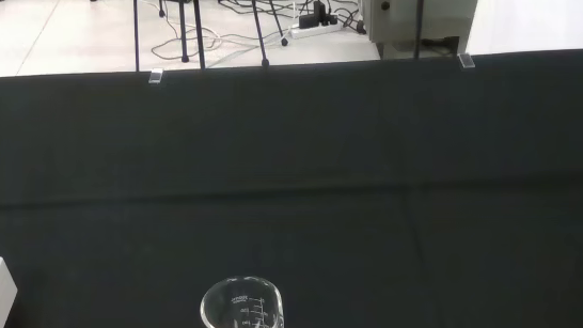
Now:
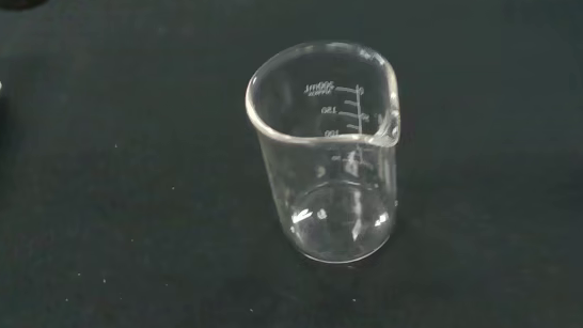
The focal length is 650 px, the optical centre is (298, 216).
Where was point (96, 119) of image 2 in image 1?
[87, 312]
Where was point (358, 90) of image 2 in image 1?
[261, 300]
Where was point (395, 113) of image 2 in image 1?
[281, 318]
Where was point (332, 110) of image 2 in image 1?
[246, 310]
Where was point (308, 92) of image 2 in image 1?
[233, 301]
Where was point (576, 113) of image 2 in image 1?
[389, 304]
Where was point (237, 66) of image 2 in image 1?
[182, 274]
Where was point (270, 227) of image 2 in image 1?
out of view
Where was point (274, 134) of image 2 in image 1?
out of view
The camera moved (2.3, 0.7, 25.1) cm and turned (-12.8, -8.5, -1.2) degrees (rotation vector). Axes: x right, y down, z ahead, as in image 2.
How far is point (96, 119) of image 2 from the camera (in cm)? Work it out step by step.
In image 1: (87, 312)
Lens distortion: small
Without the rotation = (87, 312) rotated by (12.8, 8.5, 1.2) degrees = (190, 162)
Shift in x = 190 - 96 = 94 px
Pixels from centre = 190 - 298 = -108 px
Depth = (focal length × move right - pixels from centre × move ahead) / shift = (650 × 2.3 - (-108) × 25.1) / 94 = (1495 - (-2710.8)) / 94 = 4205.8 / 94 = 44.7 cm
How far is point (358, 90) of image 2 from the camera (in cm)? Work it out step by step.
In image 1: (261, 300)
Lens distortion: small
Without the rotation = (261, 300) rotated by (12.8, 8.5, 1.2) degrees = (358, 154)
Shift in y = 154 - 90 = 64 px
Pixels from centre = 154 - 216 = -62 px
Depth = (focal length × move down - pixels from centre × move ahead) / shift = (650 × 0.7 - (-62) × 25.1) / 64 = (455 - (-1556.2)) / 64 = 2011.2 / 64 = 31.4 cm
